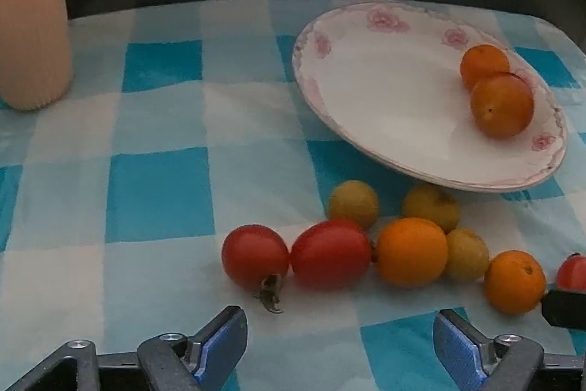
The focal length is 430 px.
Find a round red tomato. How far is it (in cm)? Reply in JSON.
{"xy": [332, 254], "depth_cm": 17.9}
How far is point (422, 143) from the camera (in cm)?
25.1
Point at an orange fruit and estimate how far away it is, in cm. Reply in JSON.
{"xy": [513, 282], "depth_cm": 18.8}
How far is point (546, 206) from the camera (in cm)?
25.2
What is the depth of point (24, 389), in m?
0.065
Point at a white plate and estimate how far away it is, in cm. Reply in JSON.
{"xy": [377, 69], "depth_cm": 28.1}
